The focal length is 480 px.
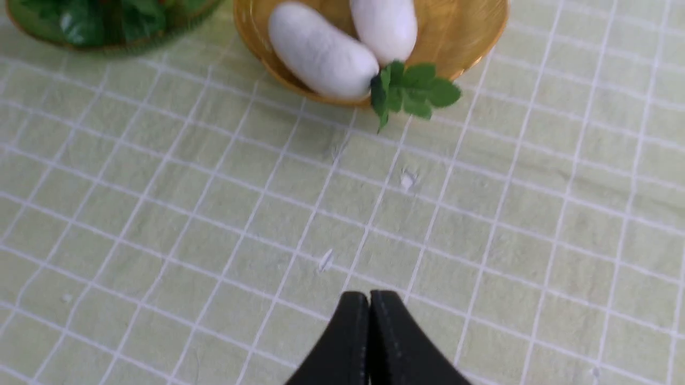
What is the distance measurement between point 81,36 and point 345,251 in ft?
1.09

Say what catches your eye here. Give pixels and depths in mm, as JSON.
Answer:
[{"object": "radishes", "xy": [321, 54], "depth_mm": 406}]

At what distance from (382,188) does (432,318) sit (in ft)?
0.39

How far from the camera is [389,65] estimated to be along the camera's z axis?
1.305 feet

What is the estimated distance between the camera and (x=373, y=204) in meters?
0.42

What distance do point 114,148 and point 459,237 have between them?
32.3cm

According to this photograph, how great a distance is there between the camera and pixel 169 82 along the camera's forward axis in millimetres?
475

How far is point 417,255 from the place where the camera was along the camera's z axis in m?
0.40

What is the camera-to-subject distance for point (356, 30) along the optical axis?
1.453 feet

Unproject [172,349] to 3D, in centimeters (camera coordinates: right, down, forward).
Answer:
(-14.0, 11.6, 37.9)

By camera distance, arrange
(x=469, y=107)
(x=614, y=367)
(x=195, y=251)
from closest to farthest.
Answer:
(x=614, y=367) < (x=195, y=251) < (x=469, y=107)

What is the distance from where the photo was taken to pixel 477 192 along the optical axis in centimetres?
41.7

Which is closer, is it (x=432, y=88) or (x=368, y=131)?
(x=432, y=88)

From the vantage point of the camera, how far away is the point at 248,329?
1.252 ft

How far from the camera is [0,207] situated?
0.43 metres

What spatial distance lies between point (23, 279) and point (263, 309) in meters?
0.21

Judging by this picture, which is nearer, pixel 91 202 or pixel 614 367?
pixel 614 367

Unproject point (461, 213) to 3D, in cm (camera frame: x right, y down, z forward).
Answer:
(9.1, 1.0, 41.0)
